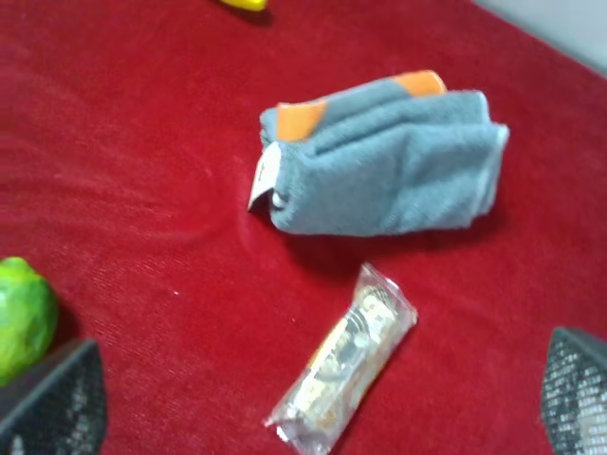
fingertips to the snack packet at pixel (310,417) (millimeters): 290
